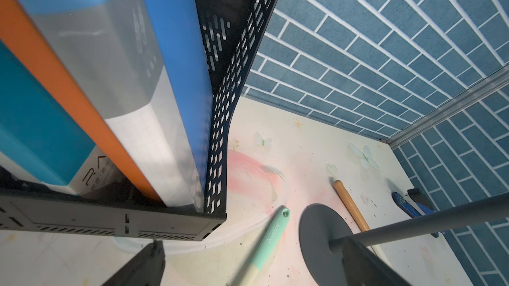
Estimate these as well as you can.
### Checking alignment with the grey pole: does the arm go left or right?
right

### Find the depth of the grey pole. Measure in meters. A rough figure will do.
0.18 m

